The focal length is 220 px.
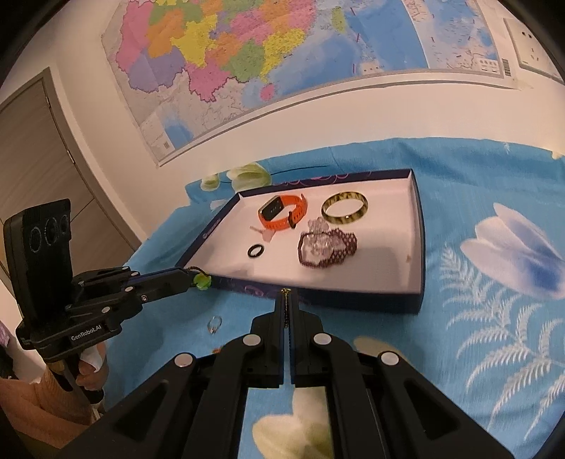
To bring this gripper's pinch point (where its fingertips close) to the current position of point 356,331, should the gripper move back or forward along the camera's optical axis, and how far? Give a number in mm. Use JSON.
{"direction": "forward", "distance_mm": 27}

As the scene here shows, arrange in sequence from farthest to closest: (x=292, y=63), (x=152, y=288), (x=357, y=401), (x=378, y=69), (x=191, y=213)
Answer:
(x=191, y=213), (x=292, y=63), (x=378, y=69), (x=152, y=288), (x=357, y=401)

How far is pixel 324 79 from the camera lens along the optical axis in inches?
10.54

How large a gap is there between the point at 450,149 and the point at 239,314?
368 millimetres

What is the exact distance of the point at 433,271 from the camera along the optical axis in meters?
0.160

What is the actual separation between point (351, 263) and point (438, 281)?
89 mm

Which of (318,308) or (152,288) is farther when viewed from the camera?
(318,308)

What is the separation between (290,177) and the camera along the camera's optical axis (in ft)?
1.338

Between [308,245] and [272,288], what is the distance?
6.4cm

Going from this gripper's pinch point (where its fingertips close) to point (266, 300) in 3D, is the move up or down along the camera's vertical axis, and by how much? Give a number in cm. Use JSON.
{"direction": "down", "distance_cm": 2.1}

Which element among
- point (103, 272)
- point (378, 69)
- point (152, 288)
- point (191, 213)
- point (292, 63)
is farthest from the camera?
point (191, 213)

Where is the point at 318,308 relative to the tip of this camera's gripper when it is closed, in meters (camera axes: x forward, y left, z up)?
(0.056, -0.030, -0.021)

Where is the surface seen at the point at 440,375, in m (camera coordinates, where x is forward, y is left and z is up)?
(0.098, -0.107, -0.090)

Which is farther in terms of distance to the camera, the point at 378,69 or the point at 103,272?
the point at 378,69

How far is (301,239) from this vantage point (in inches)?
9.12

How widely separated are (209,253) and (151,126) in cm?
51.1

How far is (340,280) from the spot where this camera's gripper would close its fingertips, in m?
0.087

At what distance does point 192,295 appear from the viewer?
268 millimetres

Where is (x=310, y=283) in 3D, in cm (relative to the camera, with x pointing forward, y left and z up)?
(21.0, -2.6, -3.9)

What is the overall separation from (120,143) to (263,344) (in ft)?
3.243

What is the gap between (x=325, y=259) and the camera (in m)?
0.218

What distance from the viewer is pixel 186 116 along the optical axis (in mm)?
431

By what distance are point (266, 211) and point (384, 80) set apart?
0.906 feet

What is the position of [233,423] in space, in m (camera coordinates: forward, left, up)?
(0.043, 0.014, -0.049)

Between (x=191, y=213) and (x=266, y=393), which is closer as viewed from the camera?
(x=266, y=393)

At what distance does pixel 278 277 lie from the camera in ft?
0.764

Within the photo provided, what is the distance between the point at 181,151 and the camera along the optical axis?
532 mm
